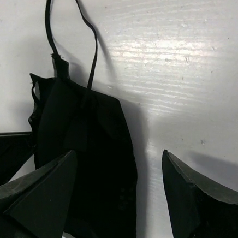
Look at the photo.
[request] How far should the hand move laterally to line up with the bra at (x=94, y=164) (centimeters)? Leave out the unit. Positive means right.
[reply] -2.2
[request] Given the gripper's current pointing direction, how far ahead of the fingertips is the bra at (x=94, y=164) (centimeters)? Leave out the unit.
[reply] 1.6
